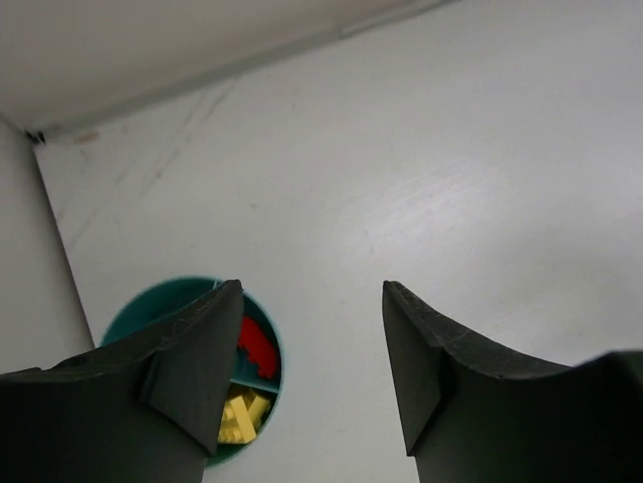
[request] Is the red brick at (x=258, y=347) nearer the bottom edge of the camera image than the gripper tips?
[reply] yes
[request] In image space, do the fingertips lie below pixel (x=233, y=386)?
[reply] no
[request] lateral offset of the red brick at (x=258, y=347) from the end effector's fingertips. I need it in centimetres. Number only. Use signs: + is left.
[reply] 4.9
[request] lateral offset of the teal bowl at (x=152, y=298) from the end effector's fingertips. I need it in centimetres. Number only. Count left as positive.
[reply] 14.4
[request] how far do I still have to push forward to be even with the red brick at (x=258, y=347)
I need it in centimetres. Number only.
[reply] 6.1
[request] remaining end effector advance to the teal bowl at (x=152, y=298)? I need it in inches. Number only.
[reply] 3.9
